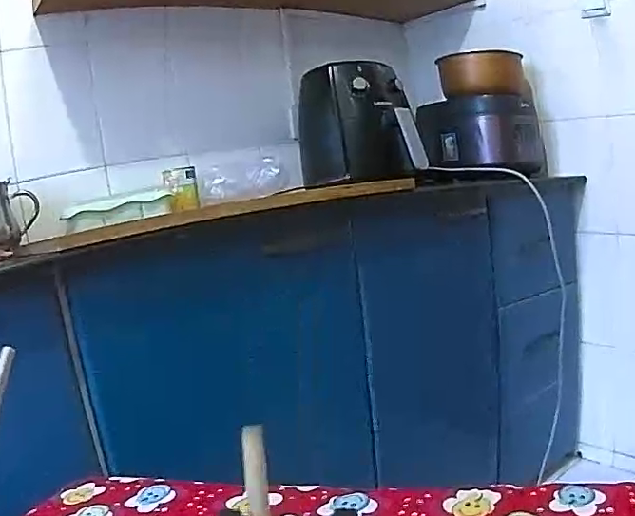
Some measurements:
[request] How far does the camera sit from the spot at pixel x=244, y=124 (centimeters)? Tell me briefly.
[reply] In this image, the depth of the spot at pixel x=244, y=124 is roughly 139.5 cm.
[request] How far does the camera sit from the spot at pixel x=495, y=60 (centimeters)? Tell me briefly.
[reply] In this image, the depth of the spot at pixel x=495, y=60 is roughly 133.2 cm.
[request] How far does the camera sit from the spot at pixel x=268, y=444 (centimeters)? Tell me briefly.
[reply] In this image, the depth of the spot at pixel x=268, y=444 is roughly 84.6 cm.
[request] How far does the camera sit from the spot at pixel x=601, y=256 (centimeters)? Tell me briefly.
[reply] In this image, the depth of the spot at pixel x=601, y=256 is roughly 137.4 cm.
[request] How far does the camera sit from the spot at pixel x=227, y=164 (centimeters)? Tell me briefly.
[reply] In this image, the depth of the spot at pixel x=227, y=164 is roughly 136.4 cm.
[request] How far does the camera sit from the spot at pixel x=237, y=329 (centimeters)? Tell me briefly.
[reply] In this image, the depth of the spot at pixel x=237, y=329 is roughly 81.3 cm.
